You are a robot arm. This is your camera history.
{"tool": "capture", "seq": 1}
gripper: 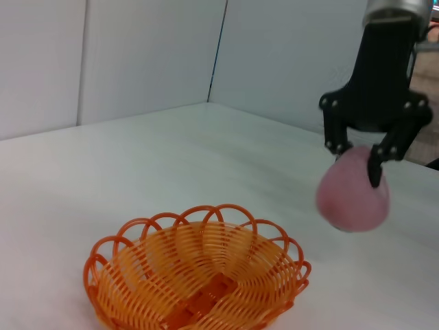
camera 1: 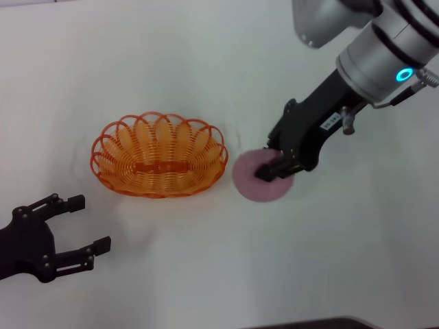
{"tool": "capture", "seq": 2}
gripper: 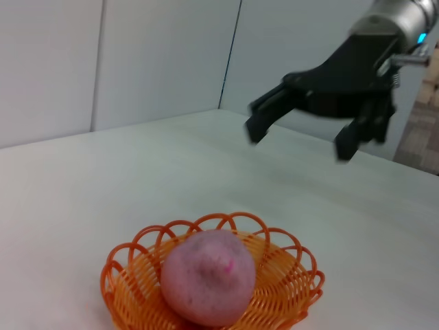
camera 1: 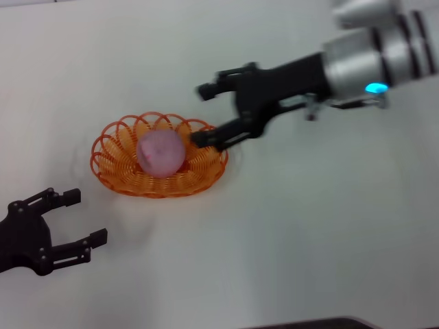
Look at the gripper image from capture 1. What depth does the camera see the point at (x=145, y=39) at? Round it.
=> Around 25 inches.
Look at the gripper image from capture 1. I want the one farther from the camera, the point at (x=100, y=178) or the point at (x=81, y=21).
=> The point at (x=81, y=21) is the more distant one.
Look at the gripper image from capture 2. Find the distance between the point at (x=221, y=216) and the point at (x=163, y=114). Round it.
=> Close to 16 inches.
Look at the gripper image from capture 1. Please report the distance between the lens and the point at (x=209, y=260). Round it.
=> I'd estimate 13 inches.
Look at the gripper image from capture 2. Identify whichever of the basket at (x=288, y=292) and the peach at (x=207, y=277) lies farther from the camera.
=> The more distant is the basket.
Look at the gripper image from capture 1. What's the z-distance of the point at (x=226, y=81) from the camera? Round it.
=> Depth: 33 inches.
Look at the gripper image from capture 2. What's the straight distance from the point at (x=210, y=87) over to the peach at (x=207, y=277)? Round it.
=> Around 23 inches, point to point.
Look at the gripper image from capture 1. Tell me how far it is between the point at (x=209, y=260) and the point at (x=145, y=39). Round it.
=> About 16 inches.
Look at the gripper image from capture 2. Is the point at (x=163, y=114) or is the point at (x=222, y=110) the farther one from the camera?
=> My answer is the point at (x=222, y=110).
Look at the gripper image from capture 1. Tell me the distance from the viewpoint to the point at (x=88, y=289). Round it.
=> 9 inches or so.
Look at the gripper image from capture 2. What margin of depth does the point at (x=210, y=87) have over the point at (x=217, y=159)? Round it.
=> Roughly 9 inches.
